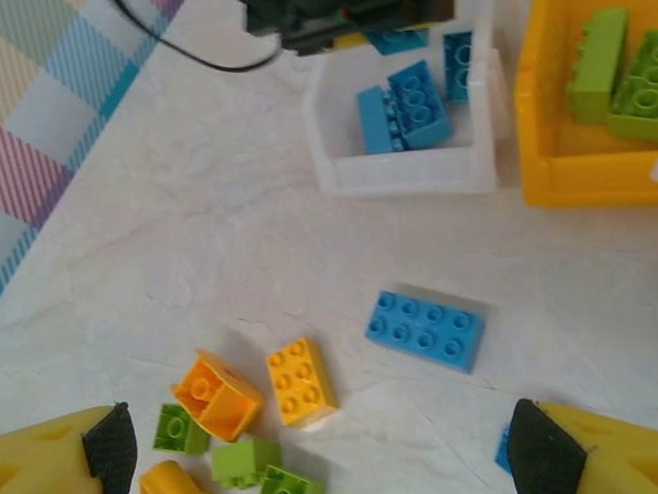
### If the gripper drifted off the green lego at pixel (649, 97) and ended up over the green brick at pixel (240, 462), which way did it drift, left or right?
left

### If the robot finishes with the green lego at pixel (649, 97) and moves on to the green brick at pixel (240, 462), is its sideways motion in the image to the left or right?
left

